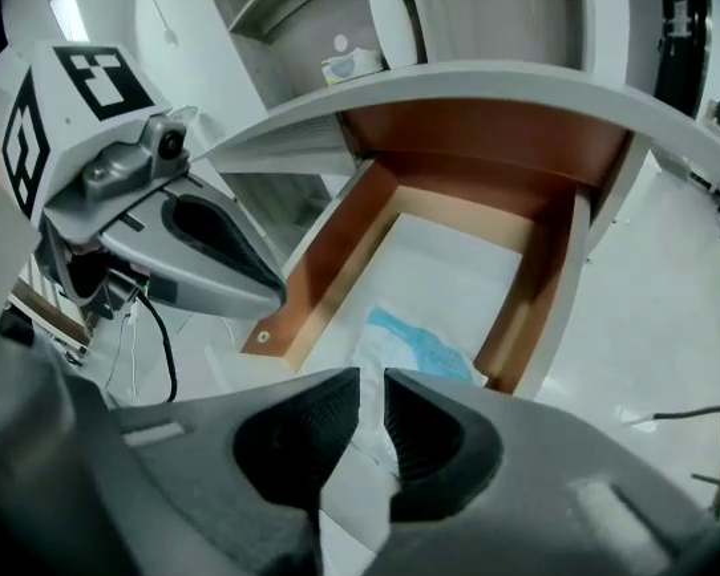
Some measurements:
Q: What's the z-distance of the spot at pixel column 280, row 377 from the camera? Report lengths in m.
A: about 0.175 meters
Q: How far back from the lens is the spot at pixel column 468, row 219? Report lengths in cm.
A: about 16.9 centimeters
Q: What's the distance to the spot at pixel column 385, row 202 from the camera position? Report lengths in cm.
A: about 21.7 centimeters
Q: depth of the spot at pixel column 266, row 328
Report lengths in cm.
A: about 17.2 centimeters
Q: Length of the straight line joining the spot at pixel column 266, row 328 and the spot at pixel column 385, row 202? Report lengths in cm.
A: about 18.2 centimeters
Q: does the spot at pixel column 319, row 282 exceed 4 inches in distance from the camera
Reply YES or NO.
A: YES
